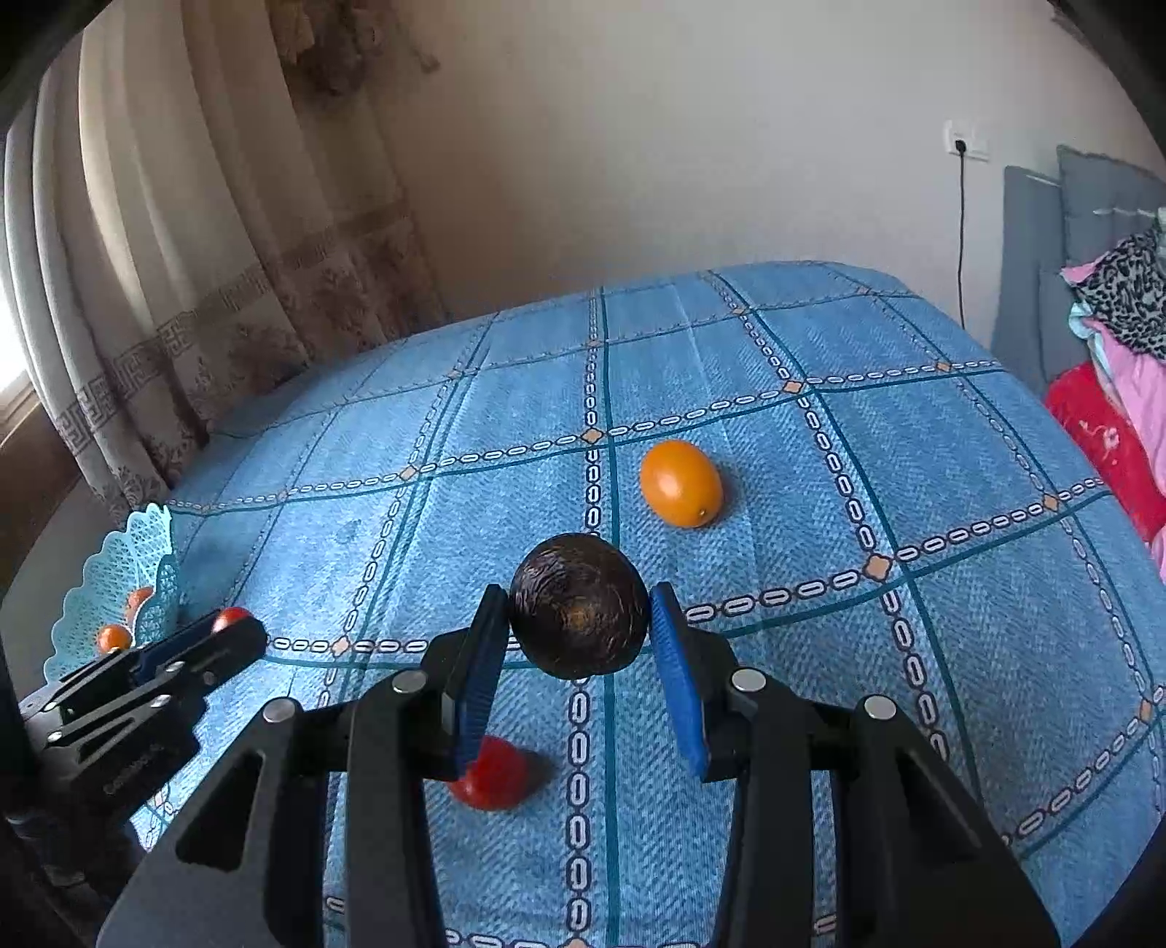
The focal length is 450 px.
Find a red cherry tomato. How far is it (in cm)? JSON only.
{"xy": [495, 782], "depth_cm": 12.0}
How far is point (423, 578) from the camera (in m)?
0.218
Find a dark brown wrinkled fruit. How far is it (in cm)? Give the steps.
Position in the image: (576, 593)
Edge pixels: (577, 533), (581, 678)
Span in the image = √((581 - 577)² + (678 - 533)²) = 145 px
True span ≈ 3.9 cm
Depth = focal length · true span / span in the image = 450 · 3.9 / 145 = 12.1 cm
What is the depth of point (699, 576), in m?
0.180
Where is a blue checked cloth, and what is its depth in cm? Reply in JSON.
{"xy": [912, 538], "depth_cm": 15.5}
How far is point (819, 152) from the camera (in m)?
0.750
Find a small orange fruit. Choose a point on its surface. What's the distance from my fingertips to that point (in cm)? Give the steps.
Where the fingertips would meet: pixel (582, 605), depth ≈ 12.9 cm
Small orange fruit: pixel (682, 488), depth ≈ 18.8 cm
Forward = object depth - fingertip depth = 18.8 - 12.9 = 5.9 cm
Right of the fingertips ≈ 4.3 cm
Down from the fingertips ≈ -3.3 cm
Straight-line distance = √(forward² + right² + down²) = √(5.9² + 4.3² + (-3.3)²) = 8.0 cm
